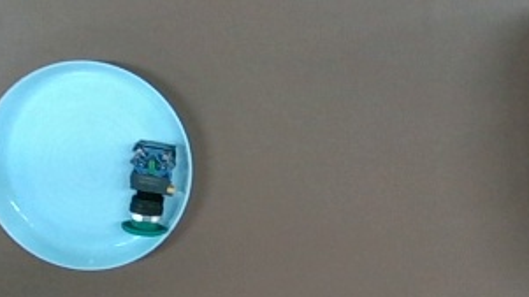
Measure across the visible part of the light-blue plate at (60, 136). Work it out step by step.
Actual size ≈ 18.3 cm
Opposite edges: (85, 62), (85, 269)
Apparent size = 269 - 62 = 207 px
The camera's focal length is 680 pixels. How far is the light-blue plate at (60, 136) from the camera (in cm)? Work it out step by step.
Depth = focal length * actual size / apparent size = 680 * 18.3 / 207 = 60.1 cm
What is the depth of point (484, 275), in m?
0.607
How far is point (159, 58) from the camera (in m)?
0.589
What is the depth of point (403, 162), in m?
0.595
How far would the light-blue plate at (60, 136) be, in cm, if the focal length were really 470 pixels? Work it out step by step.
Depth = focal length * actual size / apparent size = 470 * 18.3 / 207 = 41.6 cm
